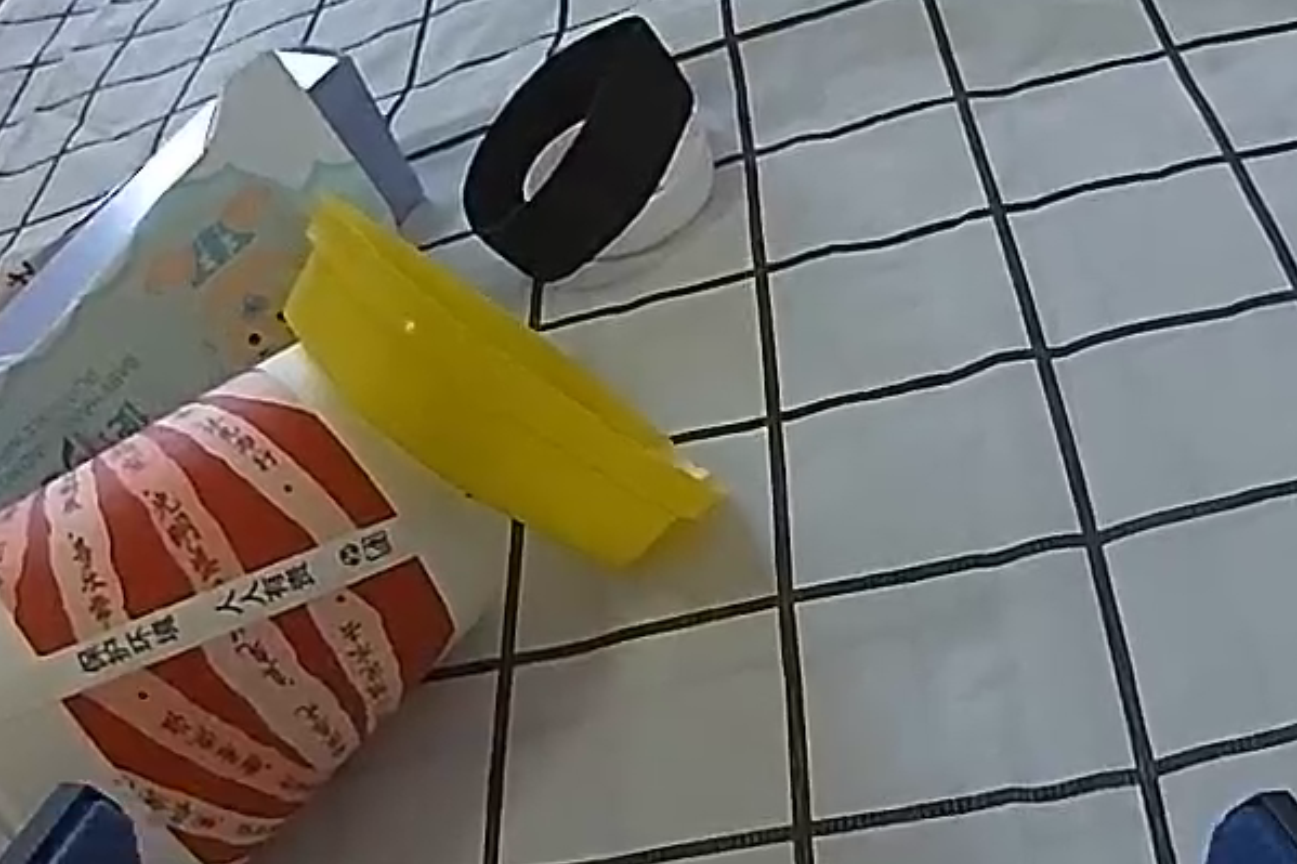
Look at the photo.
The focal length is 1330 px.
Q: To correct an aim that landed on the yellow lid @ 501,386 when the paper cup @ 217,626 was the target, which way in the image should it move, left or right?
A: left
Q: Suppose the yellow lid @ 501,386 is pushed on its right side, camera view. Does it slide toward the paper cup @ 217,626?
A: yes
